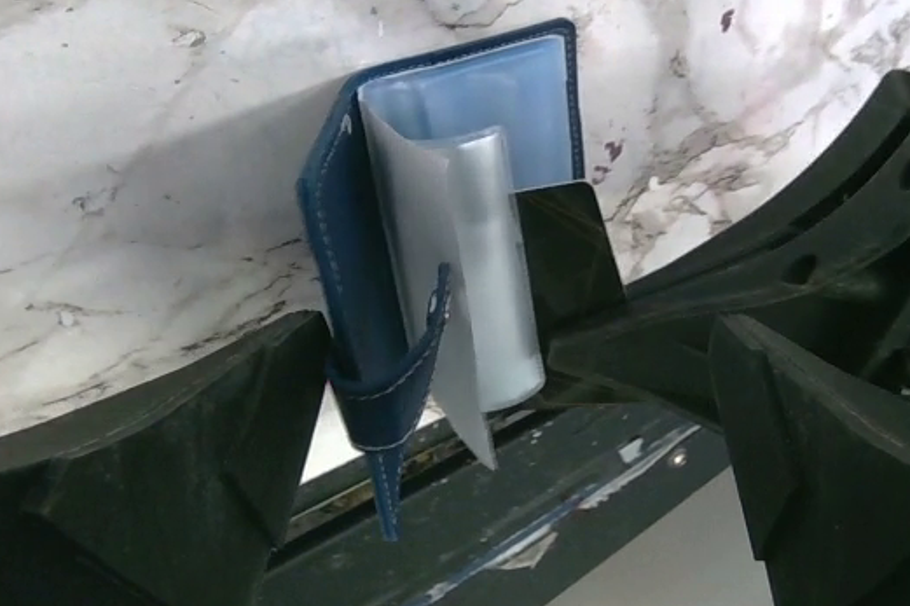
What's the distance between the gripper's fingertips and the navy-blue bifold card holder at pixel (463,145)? approx. 0.052 m
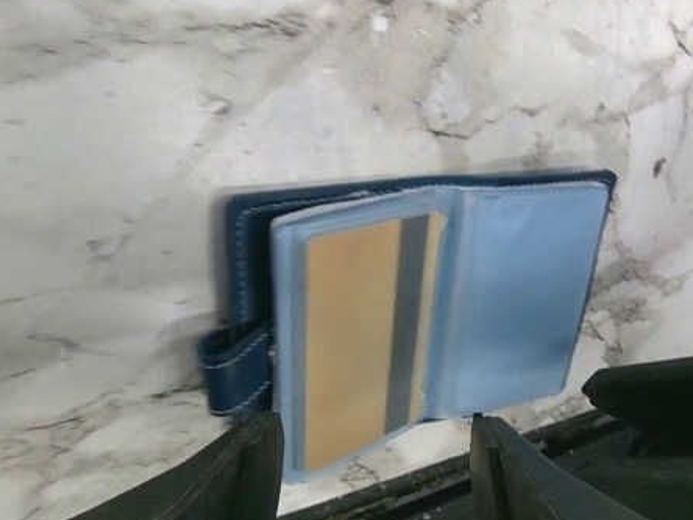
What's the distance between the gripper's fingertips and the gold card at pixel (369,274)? approx. 0.060 m
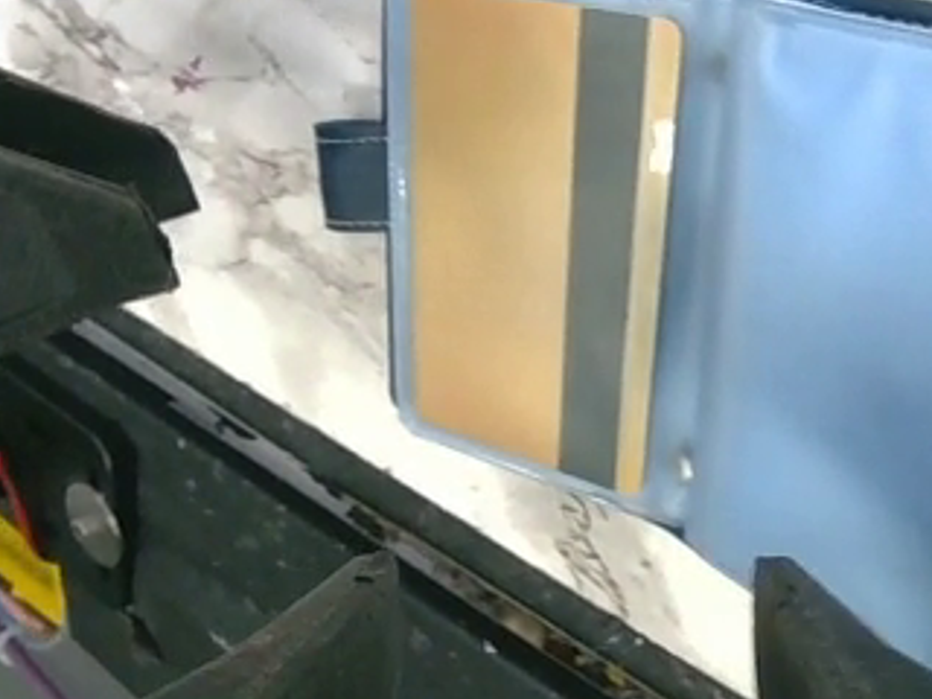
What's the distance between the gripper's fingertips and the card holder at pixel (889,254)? approx. 0.061 m
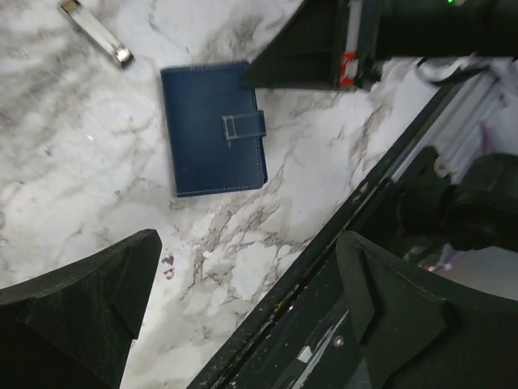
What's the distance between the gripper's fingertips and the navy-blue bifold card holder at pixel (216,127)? approx. 0.136 m
